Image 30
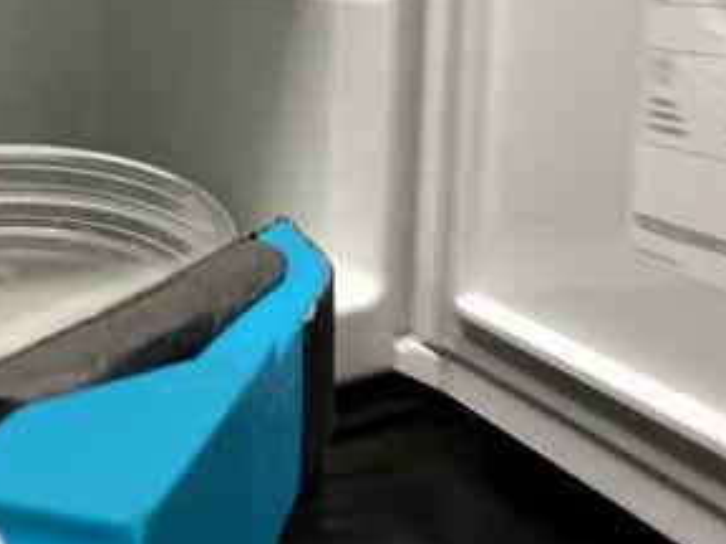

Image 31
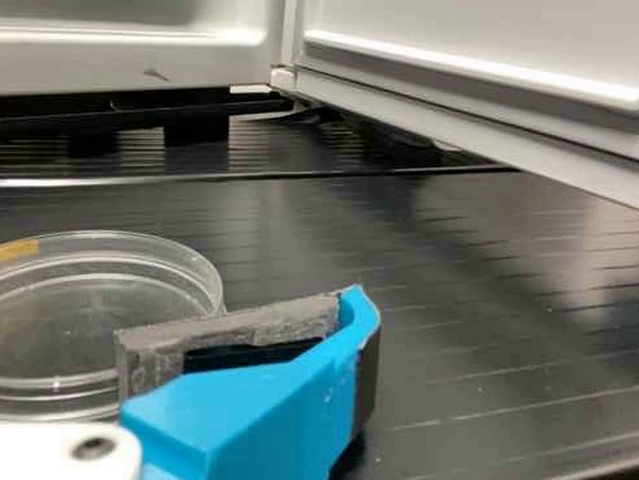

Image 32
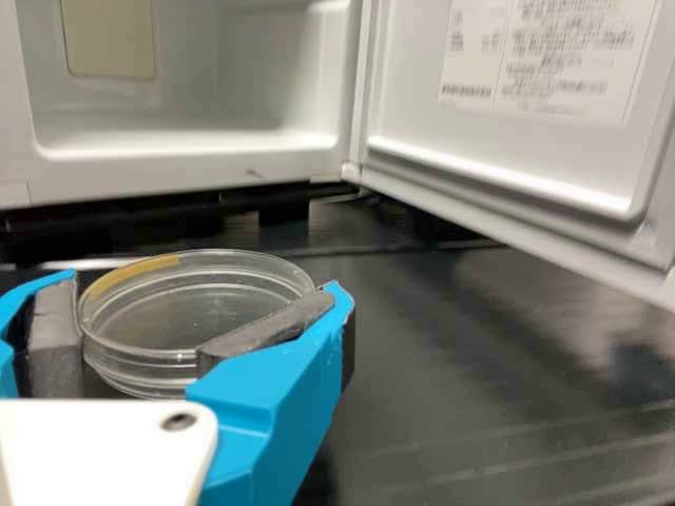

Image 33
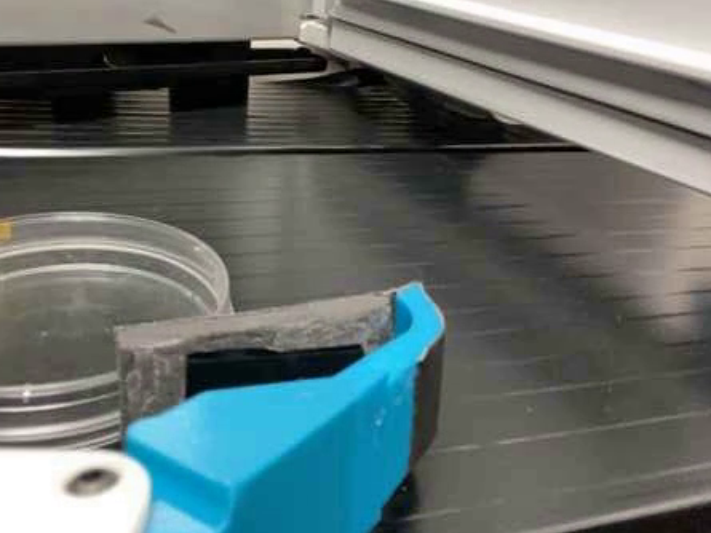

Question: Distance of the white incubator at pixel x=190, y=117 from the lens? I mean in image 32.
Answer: 70.8 centimeters.

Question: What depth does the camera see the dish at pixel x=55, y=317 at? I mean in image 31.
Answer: 20.2 centimeters.

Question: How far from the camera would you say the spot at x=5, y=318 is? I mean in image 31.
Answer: 19.5 centimeters.

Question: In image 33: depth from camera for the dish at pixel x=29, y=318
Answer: 20.8 centimeters.

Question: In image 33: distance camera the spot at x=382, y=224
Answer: 31.5 centimeters.

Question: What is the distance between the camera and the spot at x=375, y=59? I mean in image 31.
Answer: 39.3 centimeters.

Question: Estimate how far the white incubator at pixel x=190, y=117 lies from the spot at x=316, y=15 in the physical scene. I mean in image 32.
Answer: 28.4 centimeters.

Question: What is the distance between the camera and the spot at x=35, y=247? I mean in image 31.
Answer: 22.0 centimeters.

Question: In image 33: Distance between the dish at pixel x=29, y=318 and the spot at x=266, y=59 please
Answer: 33.6 centimeters.

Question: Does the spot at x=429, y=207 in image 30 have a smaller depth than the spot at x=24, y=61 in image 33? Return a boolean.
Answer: False

